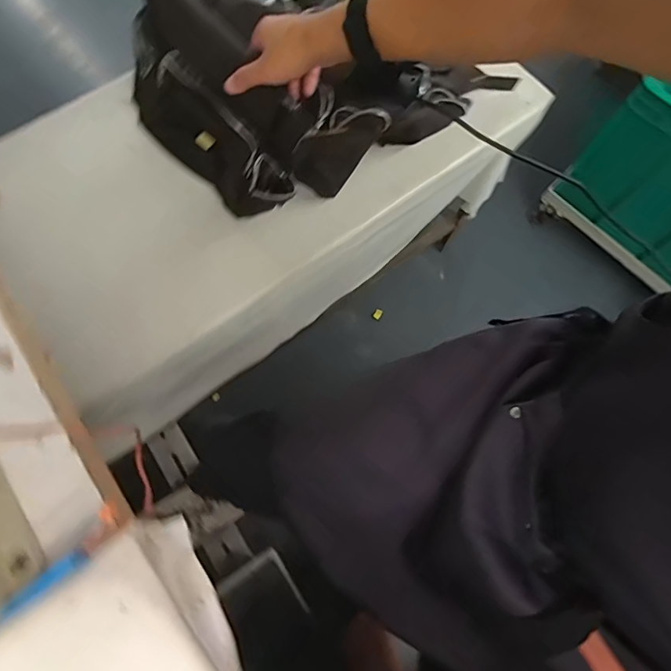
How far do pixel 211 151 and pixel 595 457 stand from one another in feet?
1.946

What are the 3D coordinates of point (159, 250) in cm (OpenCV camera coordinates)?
(-25.9, -12.5, 66.6)

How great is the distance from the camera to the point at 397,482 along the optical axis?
0.495m

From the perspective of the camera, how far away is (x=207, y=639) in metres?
0.349

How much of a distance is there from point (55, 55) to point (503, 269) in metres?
2.143

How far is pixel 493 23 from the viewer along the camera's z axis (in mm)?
351

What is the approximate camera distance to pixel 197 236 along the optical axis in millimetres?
665

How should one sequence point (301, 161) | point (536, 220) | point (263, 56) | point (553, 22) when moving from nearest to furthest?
point (553, 22), point (263, 56), point (301, 161), point (536, 220)

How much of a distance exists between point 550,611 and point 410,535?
133 millimetres

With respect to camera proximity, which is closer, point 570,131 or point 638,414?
point 638,414

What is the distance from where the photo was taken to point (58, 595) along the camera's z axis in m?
0.312

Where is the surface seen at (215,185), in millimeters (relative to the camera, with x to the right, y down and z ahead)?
(-175, -219, 658)

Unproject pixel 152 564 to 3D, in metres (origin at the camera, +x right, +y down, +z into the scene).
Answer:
(-0.130, 0.161, 0.334)

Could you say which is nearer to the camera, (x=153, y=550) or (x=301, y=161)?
(x=153, y=550)

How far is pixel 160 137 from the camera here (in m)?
0.662

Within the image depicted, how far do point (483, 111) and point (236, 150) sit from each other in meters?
0.409

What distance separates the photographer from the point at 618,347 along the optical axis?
37.2 cm

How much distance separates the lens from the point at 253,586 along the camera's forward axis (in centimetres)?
90.9

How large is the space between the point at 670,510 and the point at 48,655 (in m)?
0.408

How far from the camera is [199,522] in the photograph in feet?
3.113

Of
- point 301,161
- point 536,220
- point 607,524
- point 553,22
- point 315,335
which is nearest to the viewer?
point 553,22

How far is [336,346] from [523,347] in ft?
2.320

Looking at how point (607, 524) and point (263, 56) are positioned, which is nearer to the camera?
point (607, 524)
